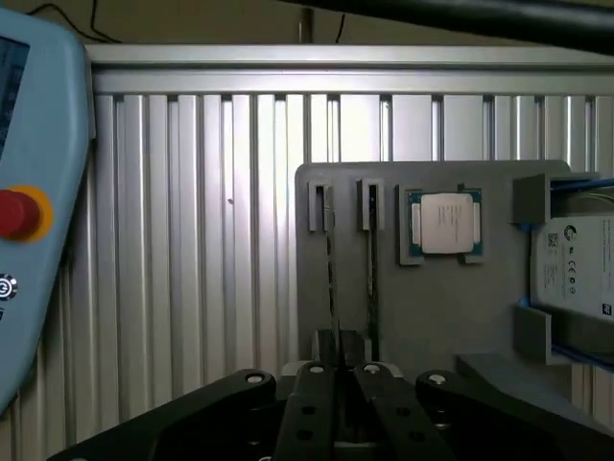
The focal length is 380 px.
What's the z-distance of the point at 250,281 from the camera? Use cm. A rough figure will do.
about 29 cm
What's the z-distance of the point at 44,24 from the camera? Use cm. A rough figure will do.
about 24 cm
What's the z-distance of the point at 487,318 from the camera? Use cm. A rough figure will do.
about 28 cm
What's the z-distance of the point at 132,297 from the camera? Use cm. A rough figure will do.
about 28 cm
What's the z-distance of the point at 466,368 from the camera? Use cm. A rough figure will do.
about 26 cm
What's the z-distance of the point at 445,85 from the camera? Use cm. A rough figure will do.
about 29 cm
